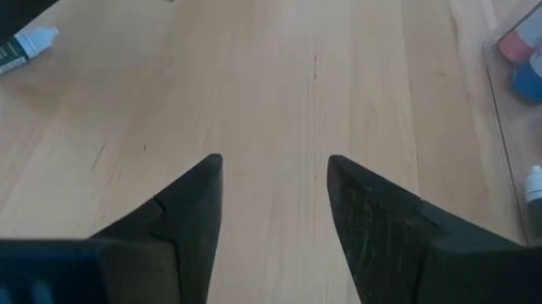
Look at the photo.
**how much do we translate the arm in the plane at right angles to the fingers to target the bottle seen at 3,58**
left by 0.156 m, up by 0.019 m

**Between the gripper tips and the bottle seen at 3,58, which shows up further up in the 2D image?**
the bottle seen at 3,58

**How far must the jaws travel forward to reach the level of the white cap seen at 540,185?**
0.086 m

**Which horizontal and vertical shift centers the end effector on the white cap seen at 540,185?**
right by 0.171 m, down by 0.053 m

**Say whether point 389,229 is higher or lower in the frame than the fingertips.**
lower

